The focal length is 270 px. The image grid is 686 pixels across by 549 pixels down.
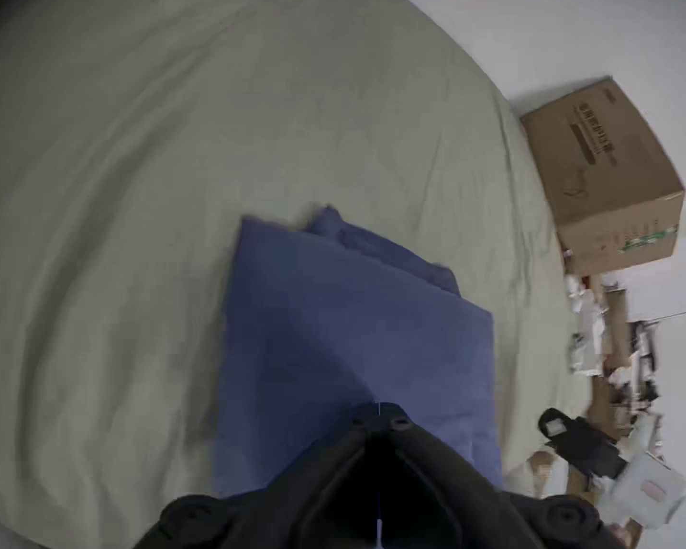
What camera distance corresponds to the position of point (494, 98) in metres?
0.645

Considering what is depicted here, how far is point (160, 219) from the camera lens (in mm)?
123

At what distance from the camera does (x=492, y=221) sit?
1.111ft

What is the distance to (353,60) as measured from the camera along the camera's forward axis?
10.03 inches

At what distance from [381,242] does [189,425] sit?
0.549ft

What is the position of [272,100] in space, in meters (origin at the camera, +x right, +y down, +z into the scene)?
(-0.057, -0.133, 0.181)

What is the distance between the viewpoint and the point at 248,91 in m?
0.171

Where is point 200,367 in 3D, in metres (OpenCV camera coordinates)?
(-0.071, 0.044, 0.117)

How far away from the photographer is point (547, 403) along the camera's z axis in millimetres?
362

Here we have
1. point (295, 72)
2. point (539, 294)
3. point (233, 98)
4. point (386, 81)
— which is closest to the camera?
point (233, 98)

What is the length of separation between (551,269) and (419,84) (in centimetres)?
50.1

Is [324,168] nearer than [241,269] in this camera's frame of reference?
No

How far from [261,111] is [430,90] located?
306mm

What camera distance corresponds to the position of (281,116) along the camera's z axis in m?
0.181

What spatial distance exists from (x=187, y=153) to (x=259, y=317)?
0.106 meters

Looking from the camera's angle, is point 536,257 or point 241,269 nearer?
point 241,269

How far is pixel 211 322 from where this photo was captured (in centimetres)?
12.6

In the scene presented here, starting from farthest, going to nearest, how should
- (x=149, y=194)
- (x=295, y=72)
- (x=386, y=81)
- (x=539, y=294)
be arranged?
(x=539, y=294), (x=386, y=81), (x=295, y=72), (x=149, y=194)

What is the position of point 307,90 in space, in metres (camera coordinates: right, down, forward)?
(-0.035, -0.159, 0.203)

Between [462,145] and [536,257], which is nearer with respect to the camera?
[462,145]

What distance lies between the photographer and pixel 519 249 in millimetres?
385

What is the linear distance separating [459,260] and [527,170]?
57.0cm

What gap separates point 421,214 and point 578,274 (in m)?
1.167
